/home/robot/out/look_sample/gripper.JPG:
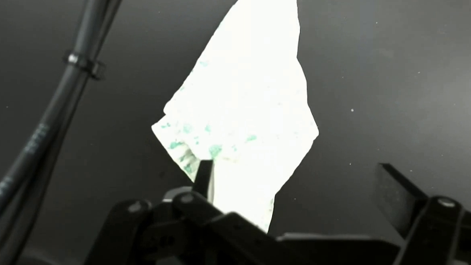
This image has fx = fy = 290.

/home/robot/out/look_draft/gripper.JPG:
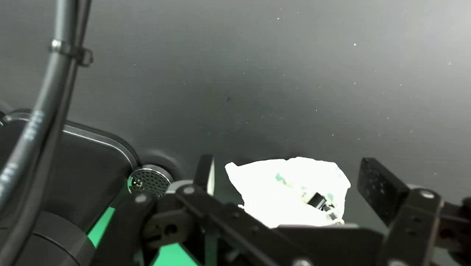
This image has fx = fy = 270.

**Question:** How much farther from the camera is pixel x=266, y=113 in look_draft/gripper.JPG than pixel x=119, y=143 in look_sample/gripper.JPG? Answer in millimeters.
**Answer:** 158 mm

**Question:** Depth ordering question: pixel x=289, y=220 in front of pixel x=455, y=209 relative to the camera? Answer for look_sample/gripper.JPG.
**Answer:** nope

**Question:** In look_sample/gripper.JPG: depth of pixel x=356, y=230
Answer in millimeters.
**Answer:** 343 mm

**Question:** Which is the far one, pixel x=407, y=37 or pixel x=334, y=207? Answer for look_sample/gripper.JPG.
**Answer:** pixel x=334, y=207

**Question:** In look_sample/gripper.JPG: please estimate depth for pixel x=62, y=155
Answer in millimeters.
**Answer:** 313 mm

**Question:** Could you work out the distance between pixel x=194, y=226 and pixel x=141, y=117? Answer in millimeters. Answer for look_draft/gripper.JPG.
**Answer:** 419 mm

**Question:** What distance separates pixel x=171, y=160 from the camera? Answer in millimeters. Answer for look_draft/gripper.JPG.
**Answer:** 533 mm

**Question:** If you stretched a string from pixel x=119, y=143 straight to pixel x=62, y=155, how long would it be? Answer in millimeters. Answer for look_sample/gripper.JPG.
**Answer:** 61 mm

